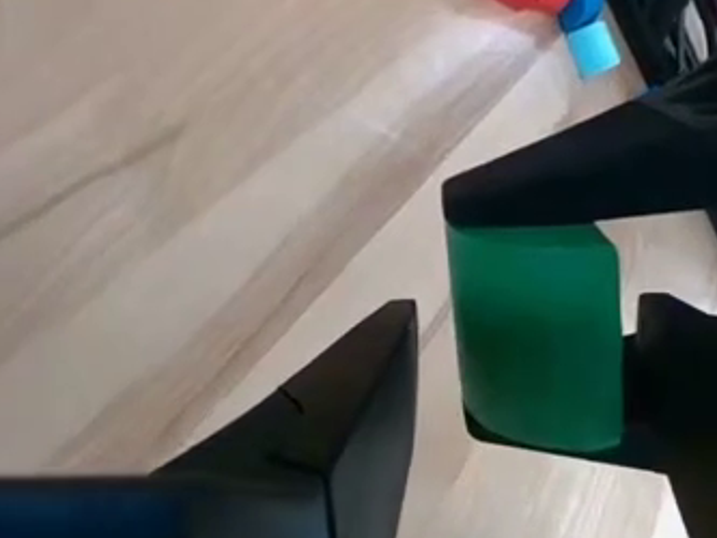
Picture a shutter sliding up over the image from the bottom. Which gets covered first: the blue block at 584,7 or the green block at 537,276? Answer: The green block
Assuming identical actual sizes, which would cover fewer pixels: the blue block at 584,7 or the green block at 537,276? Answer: The blue block
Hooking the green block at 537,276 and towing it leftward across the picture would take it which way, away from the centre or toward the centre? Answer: Toward the centre
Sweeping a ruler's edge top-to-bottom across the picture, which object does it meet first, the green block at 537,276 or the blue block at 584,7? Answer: The blue block
